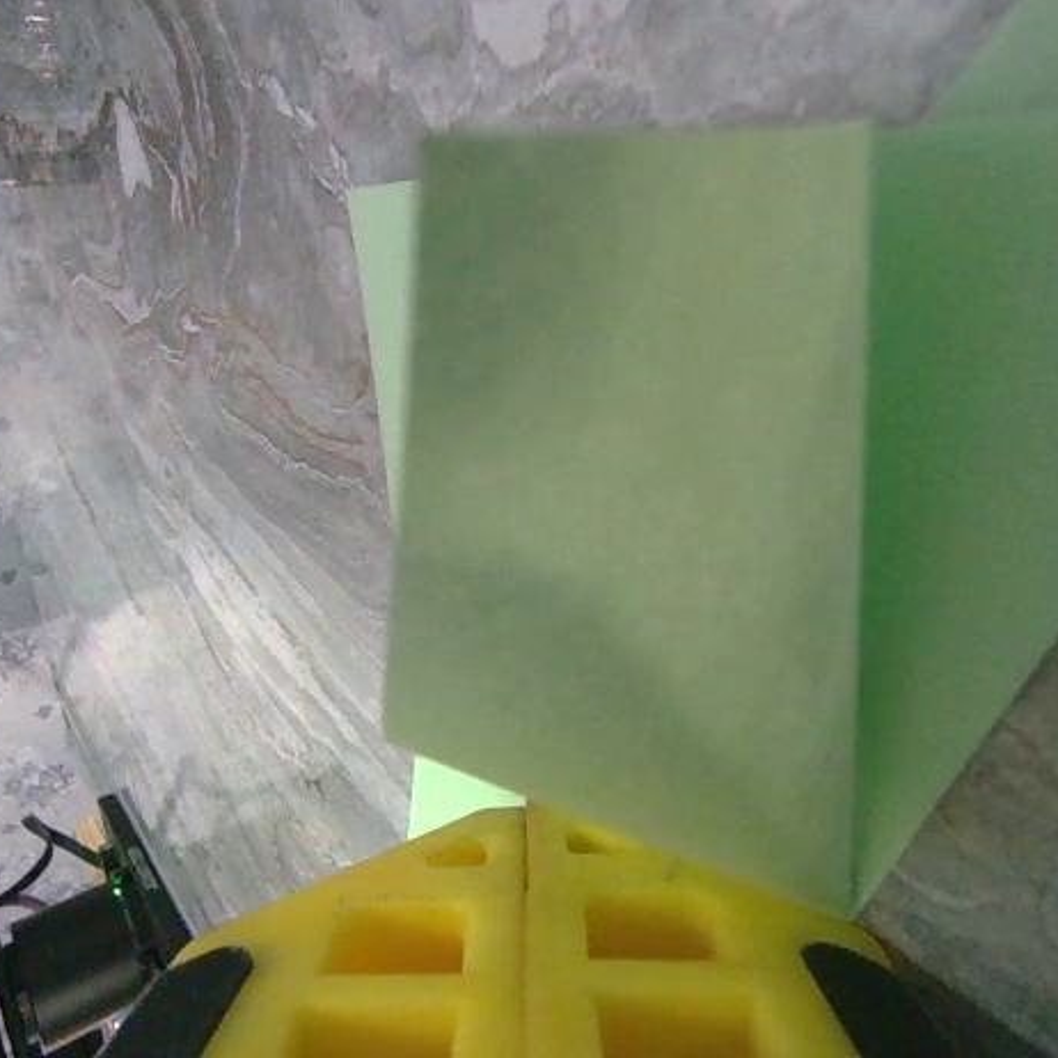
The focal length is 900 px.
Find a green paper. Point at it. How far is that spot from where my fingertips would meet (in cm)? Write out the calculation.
Where the fingertips would meet: pixel (528, 848), depth ≈ 9.3 cm
Green paper: pixel (630, 575), depth ≈ 7.5 cm
Ahead = object depth − fingertip depth = 7.5 − 9.3 = -1.8 cm
Right of the fingertips ≈ 0.8 cm
Down from the fingertips ≈ -3.0 cm
Distance = √(ahead² + right² + down²) = √((-1.8)² + 0.8² + (-3.0)²) = 3.6 cm
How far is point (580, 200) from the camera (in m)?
0.070
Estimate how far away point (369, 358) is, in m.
0.108
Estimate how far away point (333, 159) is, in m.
0.104
